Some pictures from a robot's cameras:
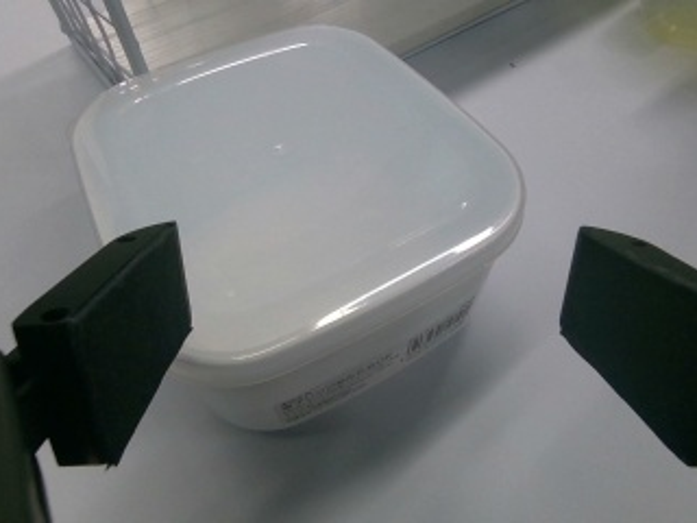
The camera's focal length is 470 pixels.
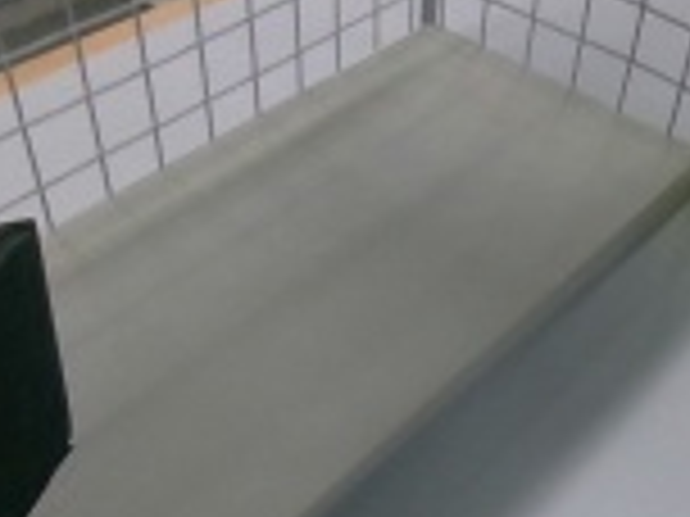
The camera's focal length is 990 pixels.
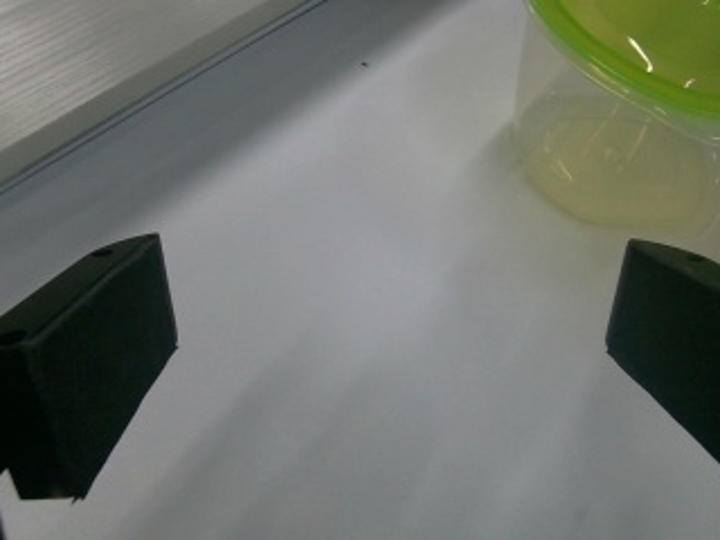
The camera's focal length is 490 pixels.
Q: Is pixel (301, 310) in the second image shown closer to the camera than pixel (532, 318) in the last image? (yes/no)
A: no
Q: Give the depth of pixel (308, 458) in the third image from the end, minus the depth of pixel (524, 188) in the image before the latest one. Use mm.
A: -237 mm
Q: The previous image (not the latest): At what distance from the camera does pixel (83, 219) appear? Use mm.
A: approximately 370 mm
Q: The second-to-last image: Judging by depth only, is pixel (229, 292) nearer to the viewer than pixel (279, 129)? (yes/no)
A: yes
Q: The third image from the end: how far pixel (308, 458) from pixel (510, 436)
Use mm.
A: approximately 65 mm
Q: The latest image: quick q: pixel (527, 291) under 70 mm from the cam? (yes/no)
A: no
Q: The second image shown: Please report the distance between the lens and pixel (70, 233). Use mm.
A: approximately 366 mm
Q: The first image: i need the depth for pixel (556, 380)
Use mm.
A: approximately 162 mm
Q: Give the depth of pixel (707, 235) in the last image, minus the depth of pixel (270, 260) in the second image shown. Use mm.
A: -188 mm
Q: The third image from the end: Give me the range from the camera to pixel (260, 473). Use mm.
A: approximately 145 mm
